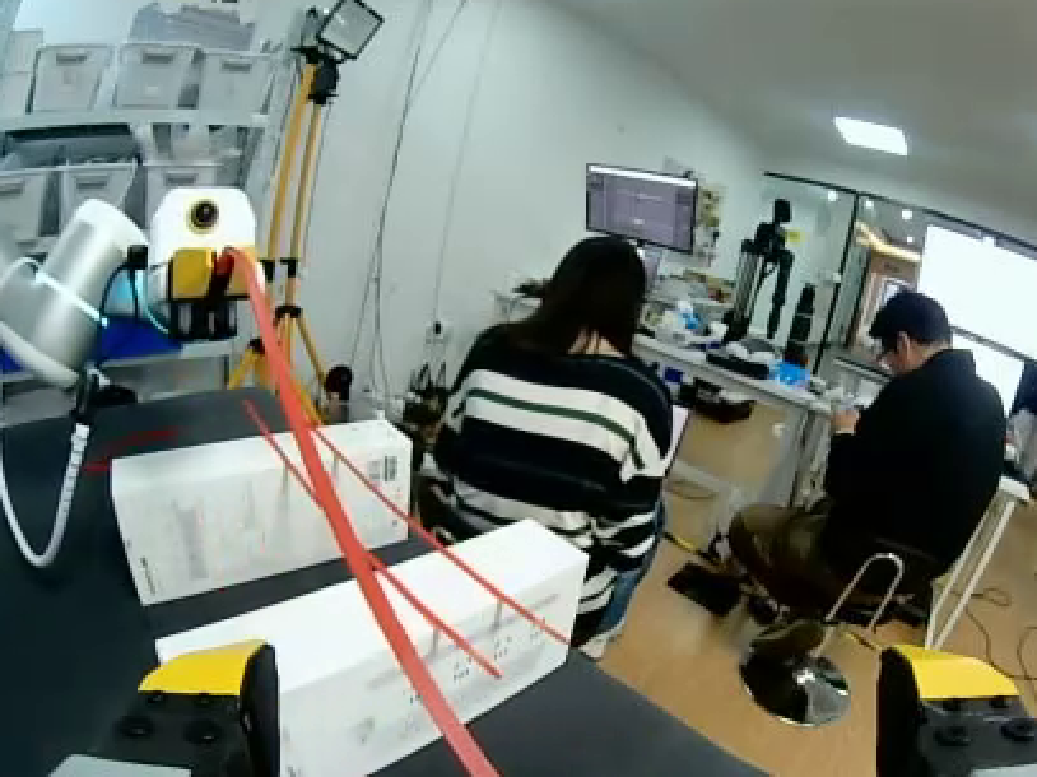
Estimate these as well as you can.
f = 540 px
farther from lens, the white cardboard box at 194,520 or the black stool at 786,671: the black stool
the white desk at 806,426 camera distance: 1674 mm
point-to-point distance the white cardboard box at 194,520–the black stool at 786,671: 1586 mm
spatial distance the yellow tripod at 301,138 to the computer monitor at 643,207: 1583 mm
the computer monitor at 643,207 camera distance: 2375 mm
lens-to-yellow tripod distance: 1812 mm
